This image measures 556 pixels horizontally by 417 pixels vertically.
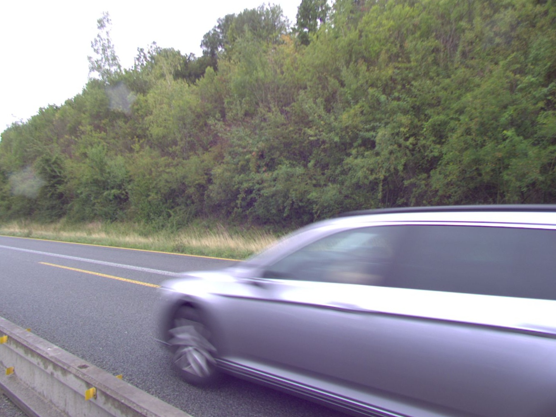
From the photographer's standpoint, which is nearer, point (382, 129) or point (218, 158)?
point (382, 129)

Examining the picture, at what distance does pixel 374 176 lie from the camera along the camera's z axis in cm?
1244

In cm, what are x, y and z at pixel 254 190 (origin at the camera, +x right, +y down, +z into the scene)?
(-101, -72, 1601)

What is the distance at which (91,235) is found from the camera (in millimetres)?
20657

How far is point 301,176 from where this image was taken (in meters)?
14.9

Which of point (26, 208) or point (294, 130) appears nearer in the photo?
point (294, 130)

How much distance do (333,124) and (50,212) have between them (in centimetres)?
2418

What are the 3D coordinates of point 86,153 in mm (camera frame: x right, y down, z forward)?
(-14495, -4027, 28196)

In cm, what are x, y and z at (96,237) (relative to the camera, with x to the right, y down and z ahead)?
(-926, 142, 1906)

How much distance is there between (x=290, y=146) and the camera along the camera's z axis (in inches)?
717

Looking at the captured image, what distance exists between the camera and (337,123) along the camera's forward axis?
1460 centimetres

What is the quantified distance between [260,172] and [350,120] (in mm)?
4296

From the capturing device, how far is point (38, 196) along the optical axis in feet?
93.1

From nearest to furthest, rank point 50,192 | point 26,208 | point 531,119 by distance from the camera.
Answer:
point 531,119
point 50,192
point 26,208

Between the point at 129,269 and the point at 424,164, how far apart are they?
9343 millimetres

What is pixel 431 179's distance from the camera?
1192 centimetres

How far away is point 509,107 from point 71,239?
1986cm

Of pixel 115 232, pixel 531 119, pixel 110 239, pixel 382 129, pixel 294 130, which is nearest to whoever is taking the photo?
pixel 531 119

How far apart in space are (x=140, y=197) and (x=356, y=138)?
13.0 m

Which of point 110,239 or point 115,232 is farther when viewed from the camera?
point 115,232

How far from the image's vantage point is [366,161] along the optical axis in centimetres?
1238

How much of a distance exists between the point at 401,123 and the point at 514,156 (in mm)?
3400

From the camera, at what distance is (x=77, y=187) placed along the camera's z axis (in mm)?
25876
